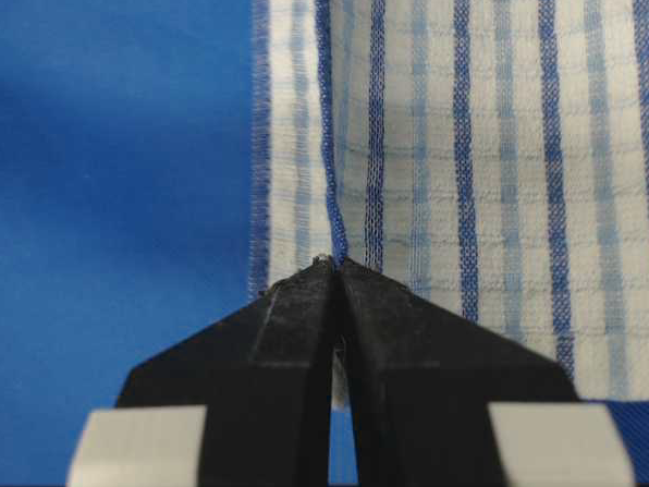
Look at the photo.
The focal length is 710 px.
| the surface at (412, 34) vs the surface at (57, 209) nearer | the surface at (412, 34) |
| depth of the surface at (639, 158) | 20.1 cm |
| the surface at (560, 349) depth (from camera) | 19.5 cm |
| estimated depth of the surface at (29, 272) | 24.4 cm |
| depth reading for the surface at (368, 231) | 20.0 cm |
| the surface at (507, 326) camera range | 19.7 cm |
